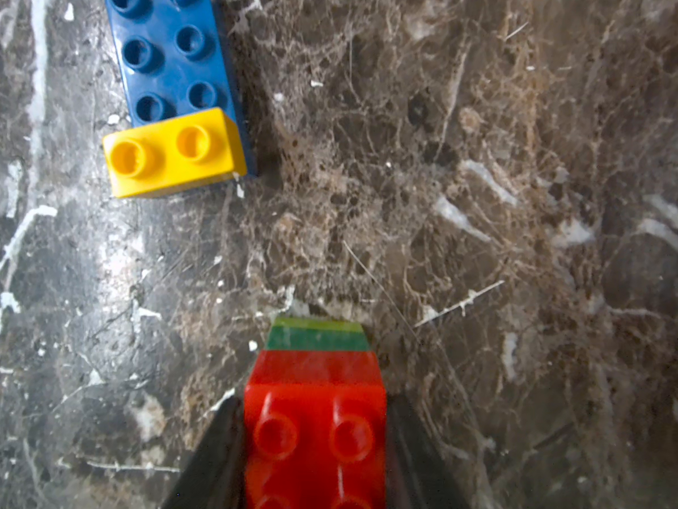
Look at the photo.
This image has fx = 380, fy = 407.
If I stand where the camera is, which way do I move my hand to go from the red brick at x=316, y=451 to the blue brick at x=167, y=38, right or left? left
If the picture were reflected across its vertical centre line, is the yellow brick at x=174, y=154 then to the left or right of the red brick at x=316, y=451? right
